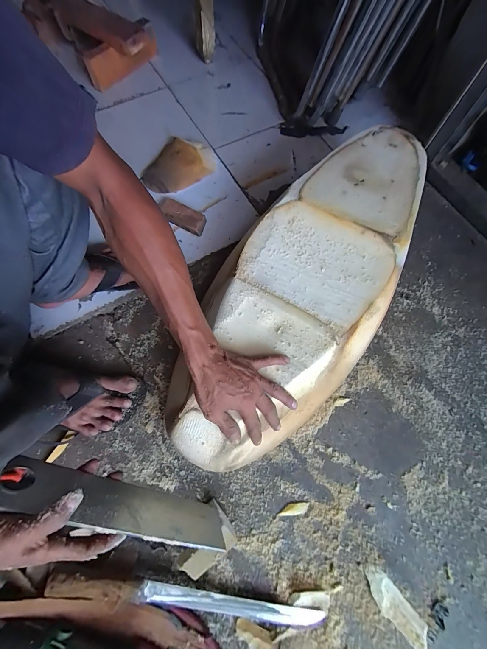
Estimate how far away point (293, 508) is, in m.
0.482
